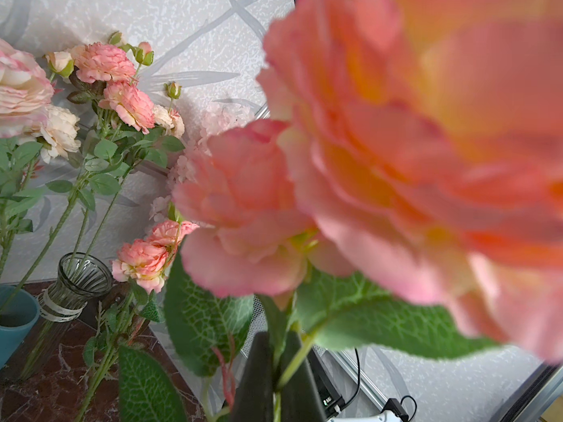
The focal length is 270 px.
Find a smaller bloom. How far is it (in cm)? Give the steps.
Location: (103, 62)
Edges: (101, 43), (103, 80)
Size in pixels = √((103 - 101)² + (80 - 43)²) = 37 px
Actual size ≈ 5.1 cm
Distance from the camera = focal length · actual size / size in pixels = 270 · 5.1 / 37 = 37.2 cm
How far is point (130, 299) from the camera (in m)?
0.35
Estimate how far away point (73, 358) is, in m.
0.60
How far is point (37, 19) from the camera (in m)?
0.39
